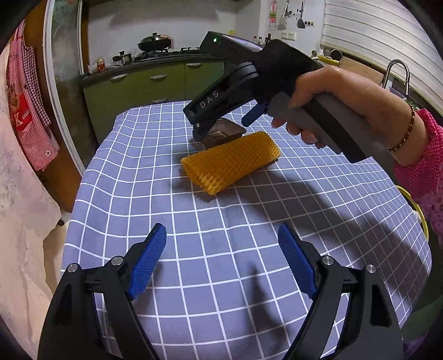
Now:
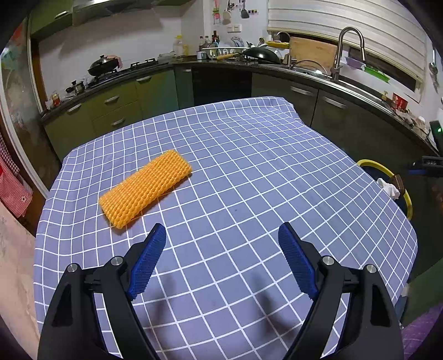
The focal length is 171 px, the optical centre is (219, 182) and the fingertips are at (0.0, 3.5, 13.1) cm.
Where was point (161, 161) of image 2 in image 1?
[252, 139]
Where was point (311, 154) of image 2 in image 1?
[365, 168]
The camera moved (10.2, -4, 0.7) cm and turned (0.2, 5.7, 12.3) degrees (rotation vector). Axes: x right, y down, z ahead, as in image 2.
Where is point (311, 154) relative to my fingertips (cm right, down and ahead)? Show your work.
Same point in image 1: (365, 168)
Lens distortion: too large to triangulate
Depth ≈ 29.5 cm
Right of the camera ≈ 17.8 cm
Down from the camera ≈ -5.4 cm
From the fingertips = (right, down, depth) − fingertips = (17.8, -5.4, 29.5) − (0.0, 3.5, 13.1) = (17.8, -8.9, 16.4) cm
Is that point where the fingertips would close? no
